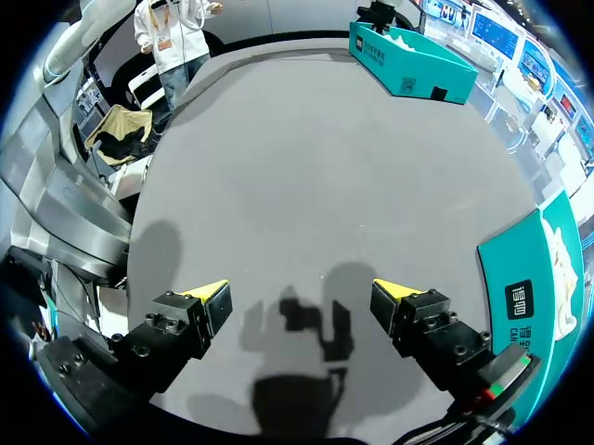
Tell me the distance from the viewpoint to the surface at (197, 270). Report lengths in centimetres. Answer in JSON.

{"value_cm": 24.8}

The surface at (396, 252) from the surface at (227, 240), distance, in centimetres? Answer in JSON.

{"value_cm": 23.4}

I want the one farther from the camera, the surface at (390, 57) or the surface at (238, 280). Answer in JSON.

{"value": "surface at (390, 57)"}

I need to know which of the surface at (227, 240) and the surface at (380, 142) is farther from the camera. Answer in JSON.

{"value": "surface at (380, 142)"}

